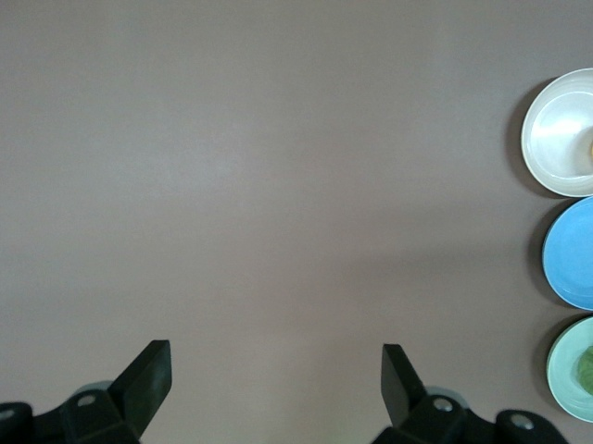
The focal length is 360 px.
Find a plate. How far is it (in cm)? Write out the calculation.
Position in the image: (557, 134)
Opposite edges: (557, 79), (557, 192)
Apparent span = 192 - 79 = 113 px
Actual span ≈ 18.2 cm
Depth = focal length · actual span / apparent span = 360 · 18.2 / 113 = 58.0 cm
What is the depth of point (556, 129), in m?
0.58
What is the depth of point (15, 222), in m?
0.62
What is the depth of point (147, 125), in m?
0.59
